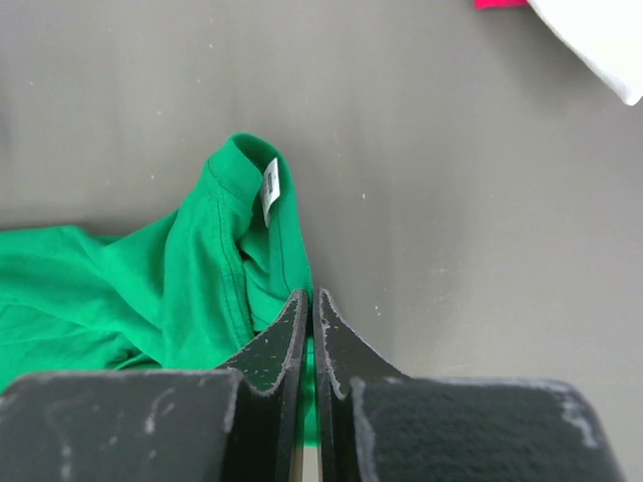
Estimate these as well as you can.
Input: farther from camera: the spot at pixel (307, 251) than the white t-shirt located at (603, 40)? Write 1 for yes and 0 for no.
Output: 1
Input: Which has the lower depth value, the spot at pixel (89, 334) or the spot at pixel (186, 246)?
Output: the spot at pixel (186, 246)
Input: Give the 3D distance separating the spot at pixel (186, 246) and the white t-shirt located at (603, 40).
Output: about 26.0 cm
